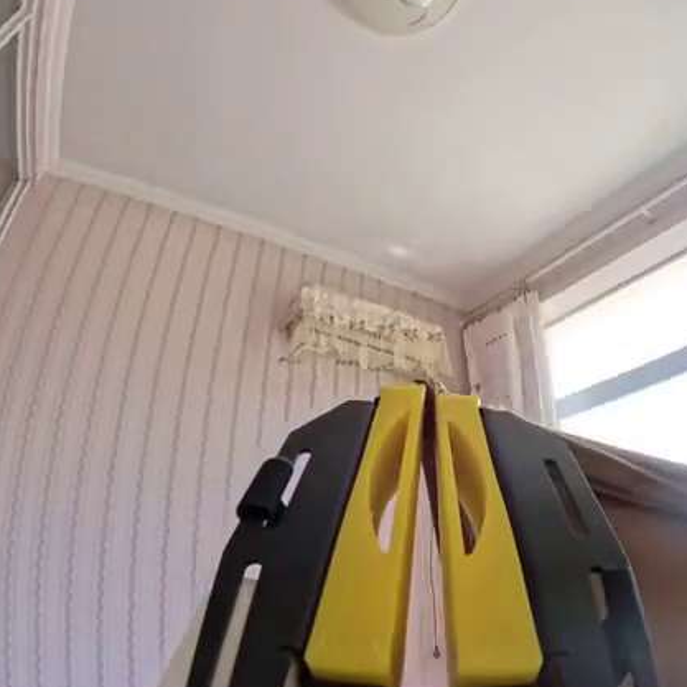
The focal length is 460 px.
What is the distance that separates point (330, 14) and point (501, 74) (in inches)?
26.16

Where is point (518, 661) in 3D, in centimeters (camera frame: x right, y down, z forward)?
(2.4, 4.6, 5.4)

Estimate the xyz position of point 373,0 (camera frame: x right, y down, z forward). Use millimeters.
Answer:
(45, -1153, 1346)

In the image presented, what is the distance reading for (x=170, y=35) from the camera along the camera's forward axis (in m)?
1.490

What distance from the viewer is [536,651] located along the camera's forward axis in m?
0.054

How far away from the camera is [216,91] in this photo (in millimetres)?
1709

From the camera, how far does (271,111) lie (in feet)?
5.875

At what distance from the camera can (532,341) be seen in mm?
2386

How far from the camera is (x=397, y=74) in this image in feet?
5.265

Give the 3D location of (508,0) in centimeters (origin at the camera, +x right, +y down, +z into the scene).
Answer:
(49.2, -118.3, 128.3)

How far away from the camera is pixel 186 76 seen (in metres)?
1.650

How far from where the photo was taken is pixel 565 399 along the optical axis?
2482 millimetres

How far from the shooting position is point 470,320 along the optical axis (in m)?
2.830
